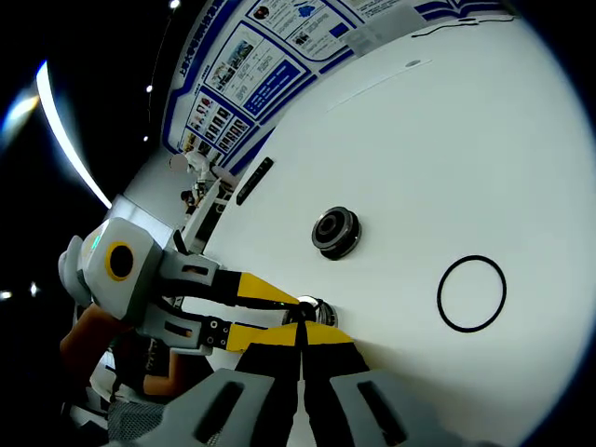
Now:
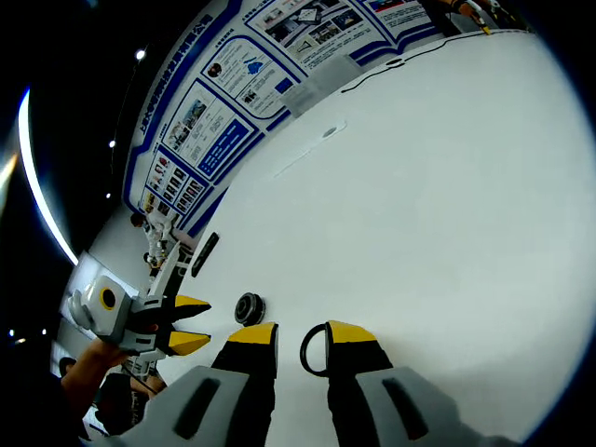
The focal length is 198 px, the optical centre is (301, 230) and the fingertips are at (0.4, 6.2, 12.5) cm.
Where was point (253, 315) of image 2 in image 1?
[346, 239]
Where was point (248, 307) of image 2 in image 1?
[337, 228]
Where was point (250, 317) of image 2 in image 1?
[341, 241]
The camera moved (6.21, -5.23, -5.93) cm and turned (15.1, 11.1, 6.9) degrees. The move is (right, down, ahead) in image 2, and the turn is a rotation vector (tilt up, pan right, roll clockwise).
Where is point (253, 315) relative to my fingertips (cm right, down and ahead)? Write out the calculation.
In image 1: (346, 239)
Lens distortion: too large to triangulate
Depth ≈ 20.5 cm
Right of the camera ≈ -5.5 cm
Down from the camera ≈ 9.6 cm
Offset = (right, down, depth) - fingertips = (-5.5, 9.6, 20.5) - (0.4, 6.2, 12.5) = (-5.9, 3.4, 8.0) cm
Between the fingers? no
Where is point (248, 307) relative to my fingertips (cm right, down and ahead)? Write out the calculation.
In image 1: (337, 228)
Lens distortion: too large to triangulate
Depth ≈ 21.0 cm
Right of the camera ≈ -6.2 cm
Down from the camera ≈ 8.9 cm
Offset = (right, down, depth) - fingertips = (-6.2, 8.9, 21.0) - (0.4, 6.2, 12.5) = (-6.6, 2.7, 8.5) cm
Between the fingers? no
